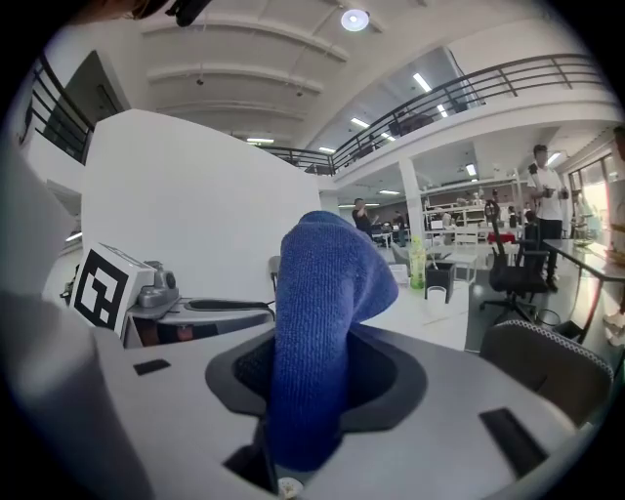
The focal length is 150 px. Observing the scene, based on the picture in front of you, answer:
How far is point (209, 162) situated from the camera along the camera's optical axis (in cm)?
161.3

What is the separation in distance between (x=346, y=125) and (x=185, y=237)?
23.250ft

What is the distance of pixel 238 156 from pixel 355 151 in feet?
11.634

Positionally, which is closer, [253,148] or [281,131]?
[253,148]

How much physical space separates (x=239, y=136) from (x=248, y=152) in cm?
557.4

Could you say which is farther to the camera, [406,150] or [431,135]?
[406,150]

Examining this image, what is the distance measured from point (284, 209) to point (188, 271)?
163.2 centimetres

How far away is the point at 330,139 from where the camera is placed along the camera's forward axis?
6.110 m

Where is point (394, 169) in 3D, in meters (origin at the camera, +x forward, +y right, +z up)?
(3.257, 2.019, 2.072)

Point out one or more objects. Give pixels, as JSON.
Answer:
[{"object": "blue cloth", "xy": [317, 321]}]

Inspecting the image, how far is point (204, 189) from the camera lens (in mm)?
1605

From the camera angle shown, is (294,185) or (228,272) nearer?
(228,272)

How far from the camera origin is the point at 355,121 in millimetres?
4922

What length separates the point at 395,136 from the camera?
3067 mm

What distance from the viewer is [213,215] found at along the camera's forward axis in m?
1.694

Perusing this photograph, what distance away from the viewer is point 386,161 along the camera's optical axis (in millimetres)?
2927

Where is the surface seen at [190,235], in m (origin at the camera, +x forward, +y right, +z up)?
(1.539, -1.579, 0.178)

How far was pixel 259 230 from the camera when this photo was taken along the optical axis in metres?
2.051
